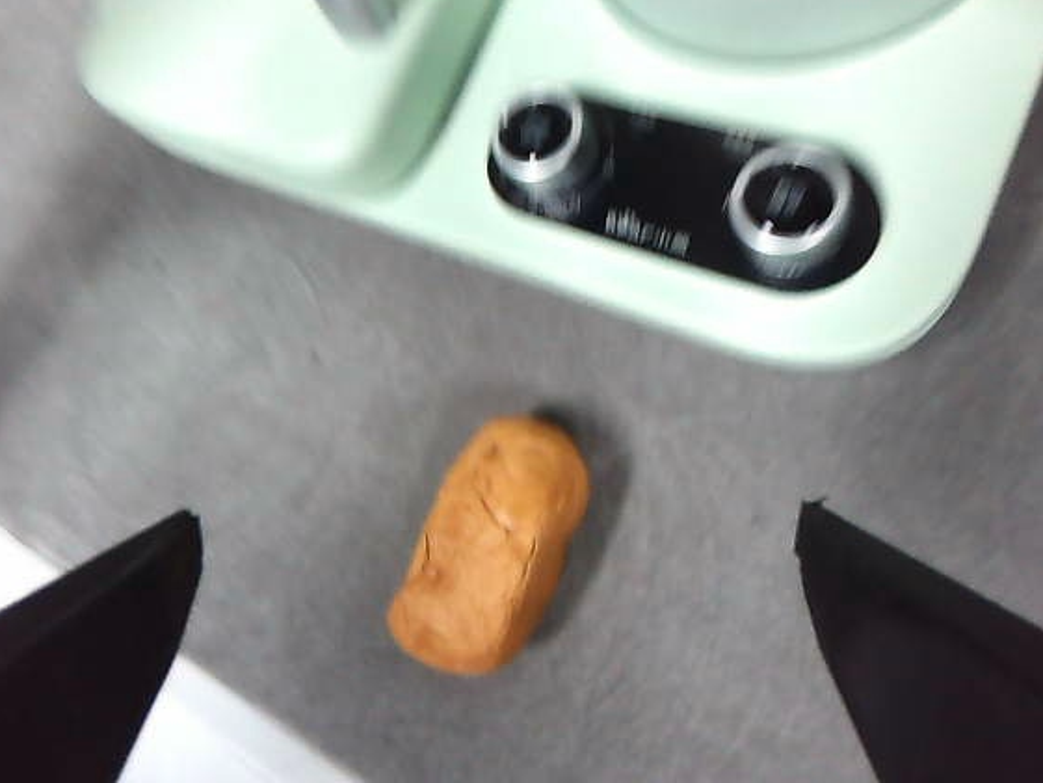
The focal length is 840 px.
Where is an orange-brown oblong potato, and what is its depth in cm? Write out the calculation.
Location: (510, 504)
Edges: (442, 671), (543, 422)
Span in the image = sqrt((543 - 442)**2 + (671 - 422)**2) = 269 px
Physical span ~ 9.1 cm
Depth = focal length * physical span / span in the image = 840 * 9.1 / 269 = 28.4 cm
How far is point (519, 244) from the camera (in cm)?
29.5
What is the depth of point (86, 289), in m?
0.443
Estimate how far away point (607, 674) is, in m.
0.302
